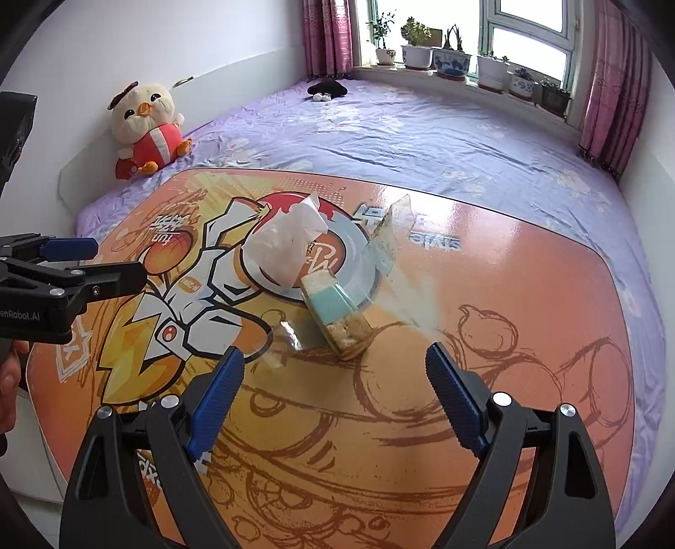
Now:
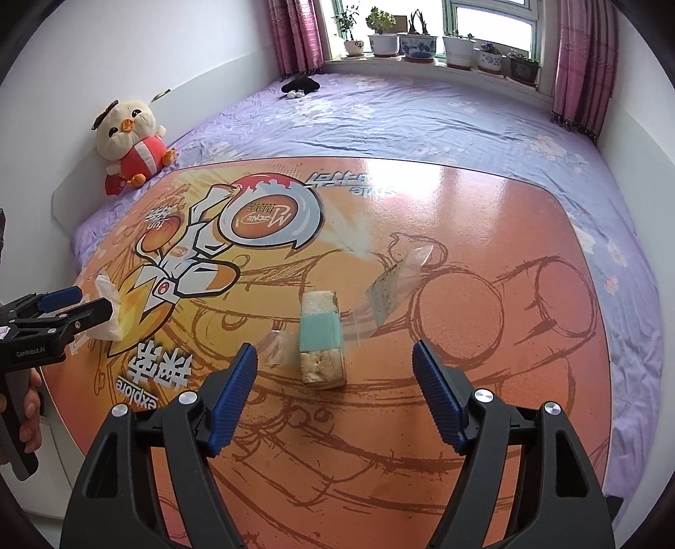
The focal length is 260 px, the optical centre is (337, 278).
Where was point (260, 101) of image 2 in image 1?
[285, 100]
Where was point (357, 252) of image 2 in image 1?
[424, 329]
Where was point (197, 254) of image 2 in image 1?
[214, 294]
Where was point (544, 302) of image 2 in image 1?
[594, 392]
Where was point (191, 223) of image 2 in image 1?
[206, 246]
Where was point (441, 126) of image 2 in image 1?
[471, 149]
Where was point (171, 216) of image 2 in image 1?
[182, 230]
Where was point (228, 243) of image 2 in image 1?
[255, 287]
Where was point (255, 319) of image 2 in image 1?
[297, 407]
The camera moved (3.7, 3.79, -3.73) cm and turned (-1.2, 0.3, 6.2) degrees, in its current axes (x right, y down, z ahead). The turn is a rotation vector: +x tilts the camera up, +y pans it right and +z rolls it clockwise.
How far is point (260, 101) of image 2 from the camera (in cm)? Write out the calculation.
In image 1: (285, 100)
Lens distortion: too large to triangulate
Depth by eye ≈ 127.8 cm
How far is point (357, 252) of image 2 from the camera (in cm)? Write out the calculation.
In image 1: (424, 329)
Lens distortion: small
With the camera's turn undone = (424, 329) rotated by (1.2, -0.3, -6.2) degrees = (427, 314)
Disparity in x = 427 - 357 = 70 px
Pixels from centre = 427 - 337 = 90 px
Depth = (focal length · move right - pixels from centre · move ahead) / disparity = (260 · 3.7 - 90 · (-3.73)) / 70 = (962 - (-335.7)) / 70 = 1297.7 / 70 = 18.5 cm
